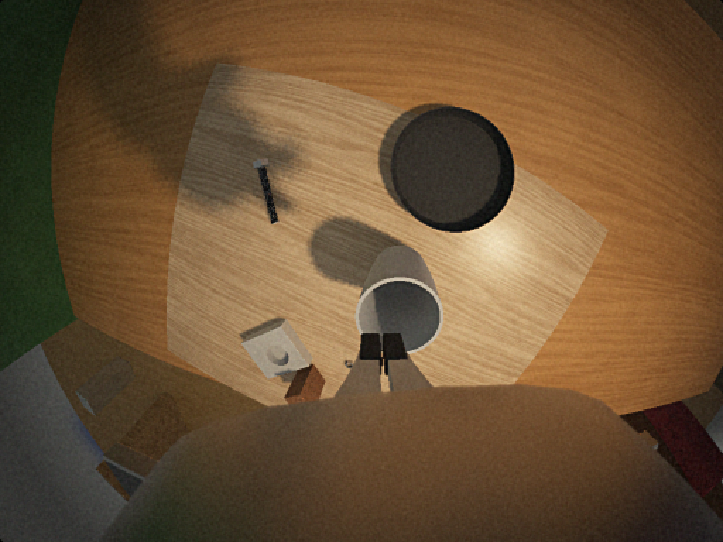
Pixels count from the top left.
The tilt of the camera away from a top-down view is 20 degrees.
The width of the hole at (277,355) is 0.030 m.
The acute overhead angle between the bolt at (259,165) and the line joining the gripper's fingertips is 78 degrees.
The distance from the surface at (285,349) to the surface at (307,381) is 0.045 m.
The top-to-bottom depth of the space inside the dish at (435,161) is 0.019 m.
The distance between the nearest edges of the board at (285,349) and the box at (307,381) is 0.007 m.
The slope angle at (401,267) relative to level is 89 degrees.
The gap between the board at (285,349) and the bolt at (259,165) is 0.112 m.
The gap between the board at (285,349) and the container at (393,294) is 0.115 m.
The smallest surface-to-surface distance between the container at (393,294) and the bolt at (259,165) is 0.104 m.
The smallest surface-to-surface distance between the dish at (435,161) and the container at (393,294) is 0.027 m.
